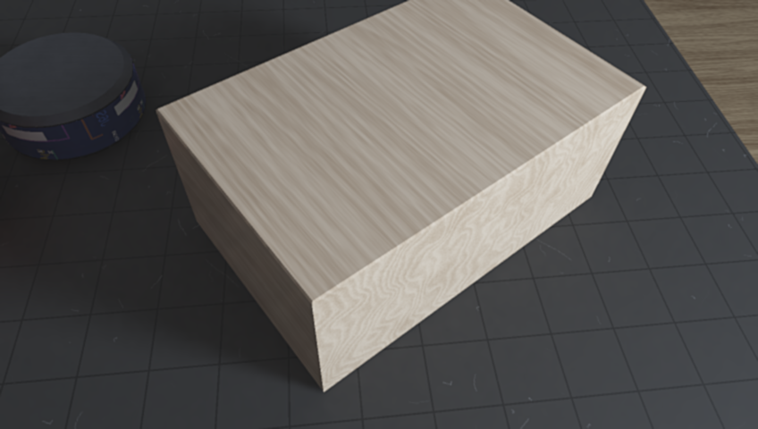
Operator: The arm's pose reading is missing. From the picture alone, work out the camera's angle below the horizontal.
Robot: roughly 52 deg
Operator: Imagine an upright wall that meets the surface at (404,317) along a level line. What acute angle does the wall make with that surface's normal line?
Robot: roughly 90 deg
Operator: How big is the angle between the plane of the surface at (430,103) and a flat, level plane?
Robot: roughly 0 deg
